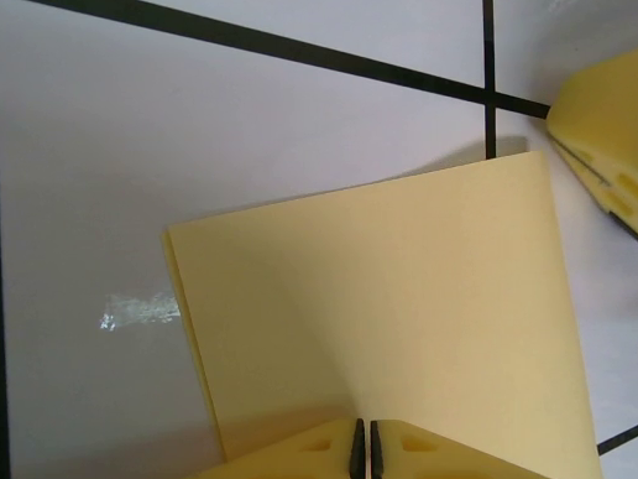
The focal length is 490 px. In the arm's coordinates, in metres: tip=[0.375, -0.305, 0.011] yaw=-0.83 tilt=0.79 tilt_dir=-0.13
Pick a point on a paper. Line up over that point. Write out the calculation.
Paper: at (387, 297)
Where the gripper would land: (355, 435)
Gap right in the image ≈ 0.008 m
Gap up in the image ≈ 0.027 m
Image right, in the arm's axes = (cos(yaw), sin(yaw)) = (cos(-0.83), sin(-0.83)) = (0.675, -0.738)
Image up, in the arm's axes = (-sin(yaw), cos(yaw)) = (0.738, 0.675)
Move = gap right × image right + gap up × image up = 0.008 × (0.675, -0.738) + 0.027 × (0.738, 0.675) = (0.025, 0.012) m
Goal = tip + move = (0.375, -0.305) + (0.025, 0.012) = (0.400, -0.293) m
Distance to move = √(0.025² + 0.012²) = 0.028 m
Already lined up (within 0.02 m)? 0.028 ≥ 0.02, so no
